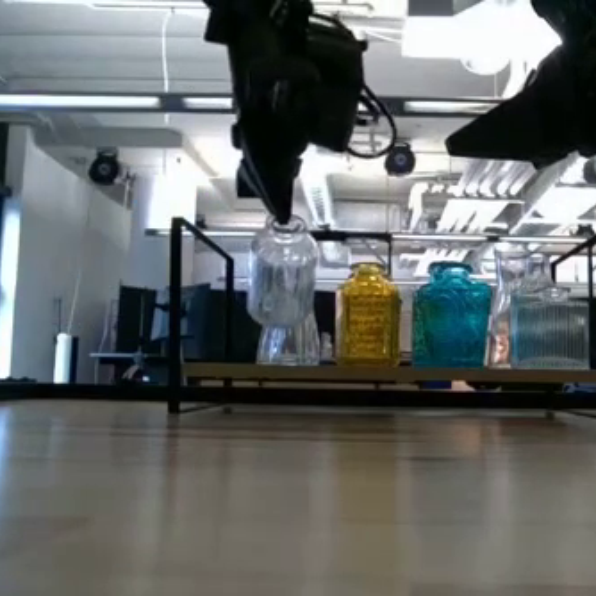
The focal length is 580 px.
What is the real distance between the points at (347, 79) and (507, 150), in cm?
29.4
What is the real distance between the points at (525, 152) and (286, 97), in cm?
26.0
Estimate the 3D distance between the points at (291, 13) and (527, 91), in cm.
31.7
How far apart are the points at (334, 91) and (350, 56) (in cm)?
6.6
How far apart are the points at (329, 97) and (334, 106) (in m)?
0.01
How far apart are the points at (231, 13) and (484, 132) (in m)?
0.33
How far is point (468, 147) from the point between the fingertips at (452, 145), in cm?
1.1
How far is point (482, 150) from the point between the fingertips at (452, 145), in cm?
2.0
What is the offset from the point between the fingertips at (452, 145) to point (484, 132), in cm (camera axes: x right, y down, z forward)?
1.8, -0.5, -0.9
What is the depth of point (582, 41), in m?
0.37
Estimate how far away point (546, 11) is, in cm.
37.5
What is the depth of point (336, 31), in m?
0.60
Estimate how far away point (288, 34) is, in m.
0.58
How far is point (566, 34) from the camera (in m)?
0.38
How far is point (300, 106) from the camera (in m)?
0.52
